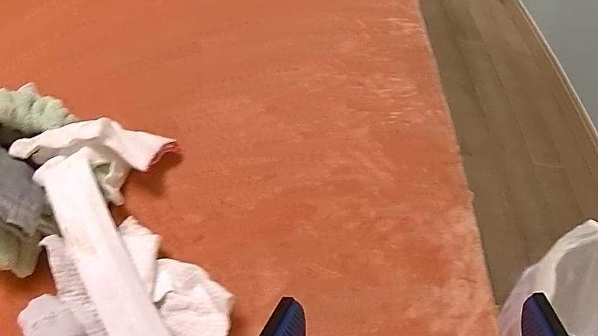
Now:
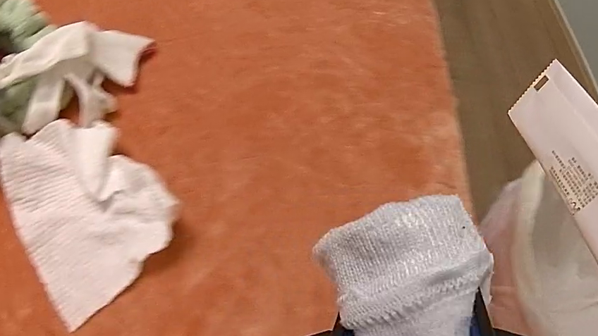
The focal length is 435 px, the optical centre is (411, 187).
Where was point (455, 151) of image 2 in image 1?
[473, 245]
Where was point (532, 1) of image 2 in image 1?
[537, 68]
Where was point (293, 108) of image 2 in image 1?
[320, 214]
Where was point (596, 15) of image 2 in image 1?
out of view
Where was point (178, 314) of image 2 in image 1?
out of view
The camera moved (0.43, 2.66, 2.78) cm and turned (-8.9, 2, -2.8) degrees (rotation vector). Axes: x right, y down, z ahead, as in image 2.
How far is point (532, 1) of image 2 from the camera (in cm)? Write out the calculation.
Same point in image 1: (537, 68)
Lens distortion: too large to triangulate
Estimated depth: about 152.9 cm
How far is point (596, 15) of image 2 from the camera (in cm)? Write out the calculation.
Same point in image 1: out of view, so can't triangulate
Estimated depth: about 127.3 cm
